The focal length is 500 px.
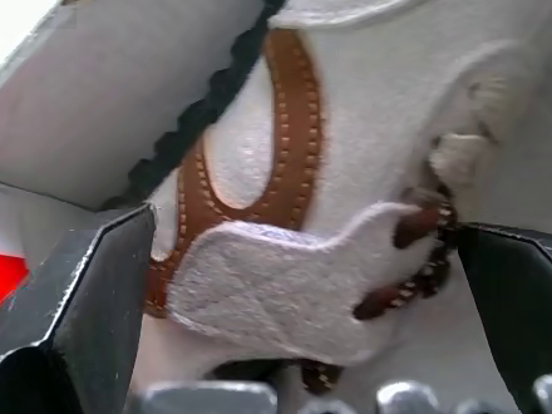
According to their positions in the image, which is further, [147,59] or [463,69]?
[147,59]

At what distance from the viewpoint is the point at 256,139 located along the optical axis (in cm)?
10.5

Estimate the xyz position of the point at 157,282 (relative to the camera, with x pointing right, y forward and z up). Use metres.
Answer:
(-0.027, 0.113, -0.017)

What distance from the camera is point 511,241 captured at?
8.2 cm

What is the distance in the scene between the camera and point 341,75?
0.095 meters

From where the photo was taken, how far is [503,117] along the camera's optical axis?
0.092m

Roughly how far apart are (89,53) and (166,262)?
0.188 feet

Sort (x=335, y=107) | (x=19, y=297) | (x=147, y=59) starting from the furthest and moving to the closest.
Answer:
(x=147, y=59), (x=335, y=107), (x=19, y=297)

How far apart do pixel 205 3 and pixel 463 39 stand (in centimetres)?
6.8

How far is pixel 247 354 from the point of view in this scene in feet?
0.346

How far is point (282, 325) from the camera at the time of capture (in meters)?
0.099

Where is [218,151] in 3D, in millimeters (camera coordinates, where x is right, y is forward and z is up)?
(-13, 111, 12)

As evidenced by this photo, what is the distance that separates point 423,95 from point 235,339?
6.1 centimetres

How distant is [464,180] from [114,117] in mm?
98

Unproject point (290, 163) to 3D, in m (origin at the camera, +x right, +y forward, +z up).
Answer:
(0.003, 0.098, 0.009)

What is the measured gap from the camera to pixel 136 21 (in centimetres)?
12.2

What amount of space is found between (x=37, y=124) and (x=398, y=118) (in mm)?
97

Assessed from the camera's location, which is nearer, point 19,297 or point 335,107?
point 19,297

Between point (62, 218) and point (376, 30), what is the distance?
0.369 ft

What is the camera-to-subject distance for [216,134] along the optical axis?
0.114 m

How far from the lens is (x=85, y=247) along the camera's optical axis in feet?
0.244

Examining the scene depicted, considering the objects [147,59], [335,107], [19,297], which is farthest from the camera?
[147,59]
